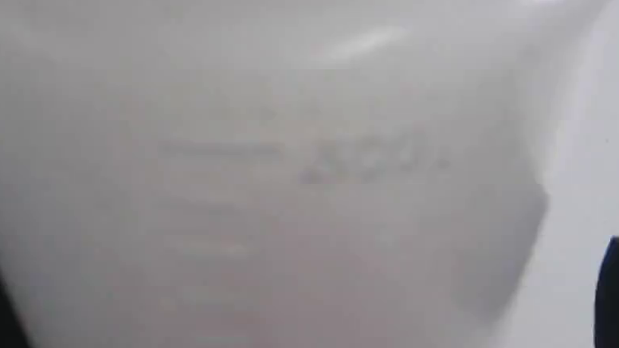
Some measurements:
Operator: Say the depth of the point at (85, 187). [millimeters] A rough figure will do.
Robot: Roughly 231 mm
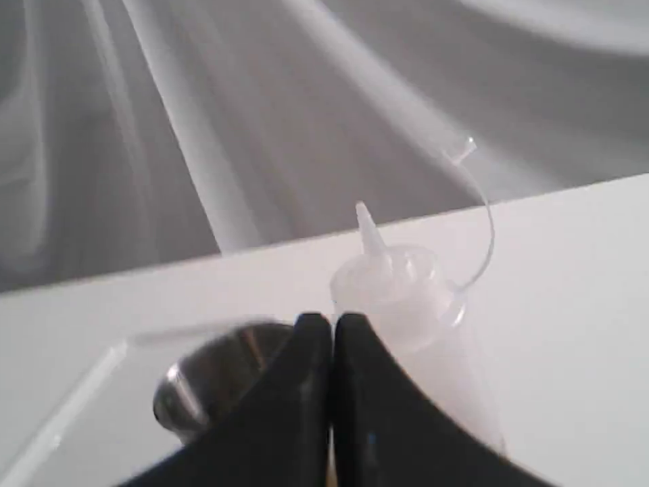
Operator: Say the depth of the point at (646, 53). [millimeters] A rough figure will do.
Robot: Roughly 744 mm
